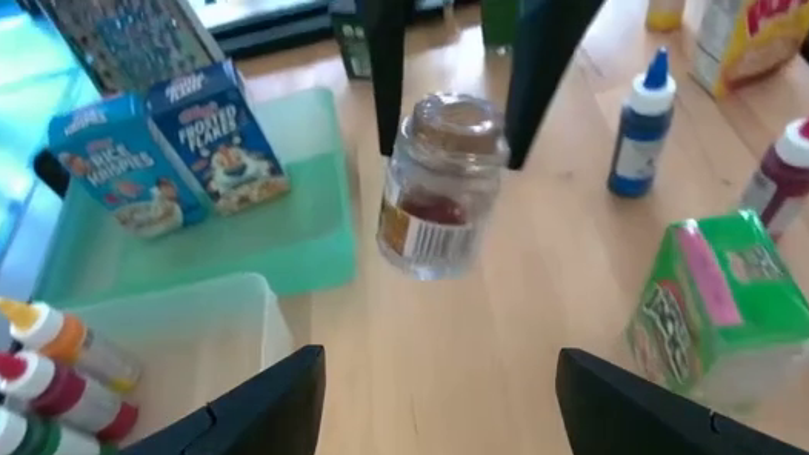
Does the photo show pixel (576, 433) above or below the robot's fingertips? below
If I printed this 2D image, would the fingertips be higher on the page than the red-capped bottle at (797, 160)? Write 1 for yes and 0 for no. 0
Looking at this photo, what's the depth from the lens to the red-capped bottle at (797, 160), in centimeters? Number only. 29
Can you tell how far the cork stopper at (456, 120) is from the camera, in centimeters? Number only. 16
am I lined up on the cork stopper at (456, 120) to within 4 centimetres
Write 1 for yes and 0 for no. 0
